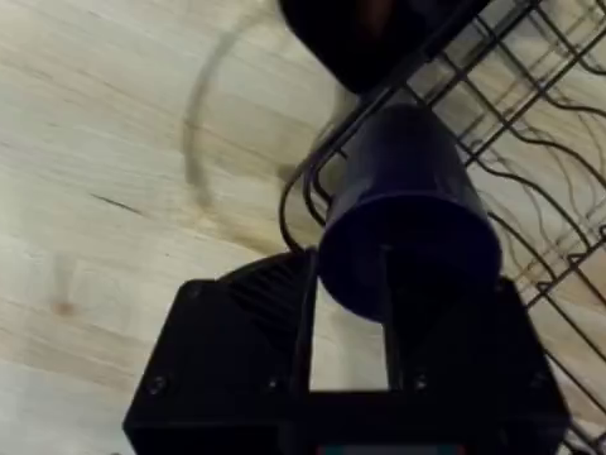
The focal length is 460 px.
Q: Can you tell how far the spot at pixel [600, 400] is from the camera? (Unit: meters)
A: ~0.360 m
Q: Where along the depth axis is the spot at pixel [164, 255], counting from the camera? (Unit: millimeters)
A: ~315 mm
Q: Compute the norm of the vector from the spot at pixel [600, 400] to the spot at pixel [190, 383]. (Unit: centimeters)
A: ~37.4 cm
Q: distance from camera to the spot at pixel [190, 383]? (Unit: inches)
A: ~4.9 in
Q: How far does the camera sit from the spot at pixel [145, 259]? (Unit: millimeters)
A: ~316 mm
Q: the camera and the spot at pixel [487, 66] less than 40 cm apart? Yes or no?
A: yes
